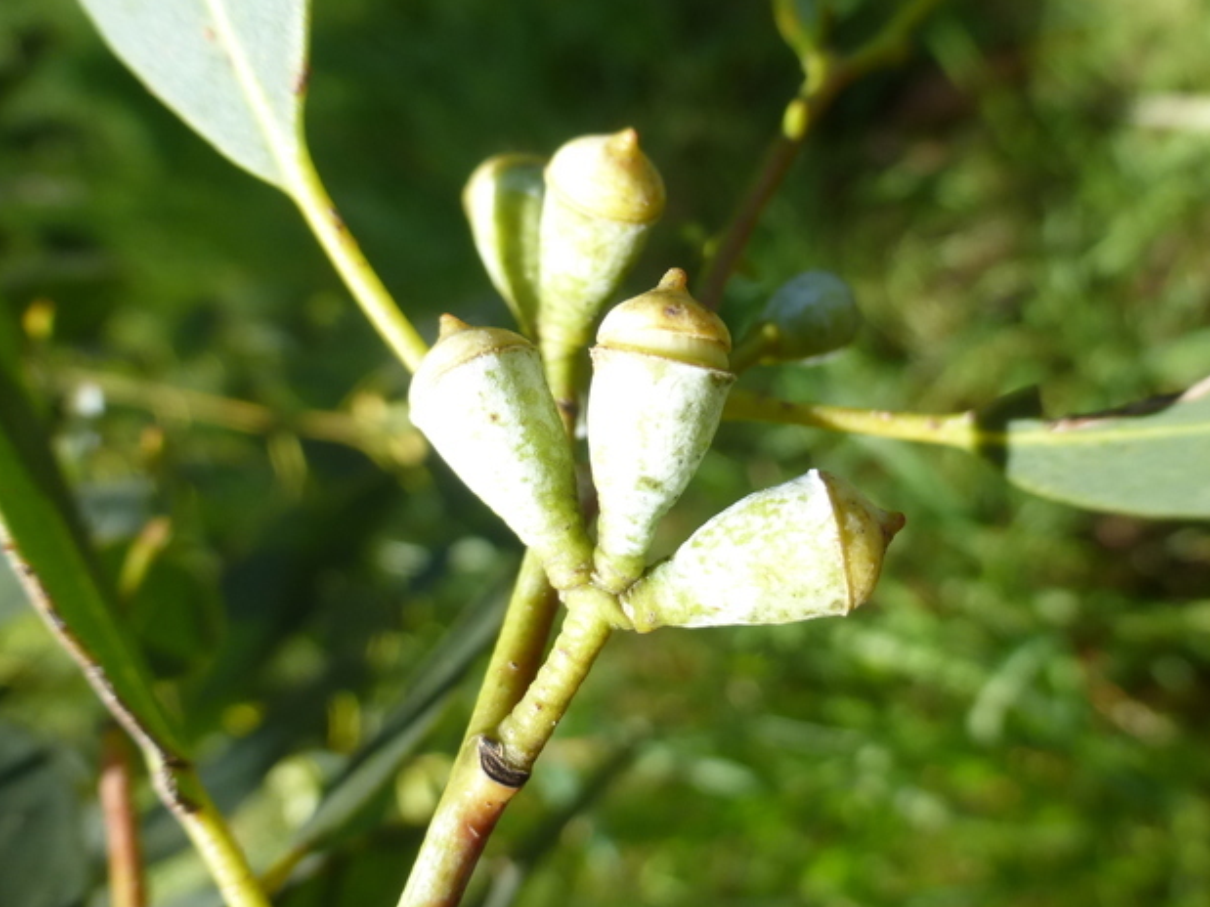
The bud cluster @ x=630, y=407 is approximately 23 millimetres in width.
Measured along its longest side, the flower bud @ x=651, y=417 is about 14 millimetres.
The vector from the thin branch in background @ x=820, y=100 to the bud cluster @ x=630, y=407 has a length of 44 millimetres.
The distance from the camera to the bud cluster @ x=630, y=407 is 67 millimetres.
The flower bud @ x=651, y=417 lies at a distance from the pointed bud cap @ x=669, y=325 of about 4 millimetres.
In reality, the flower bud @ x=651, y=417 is 5 millimetres wide.
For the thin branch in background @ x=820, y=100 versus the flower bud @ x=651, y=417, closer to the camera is the flower bud.
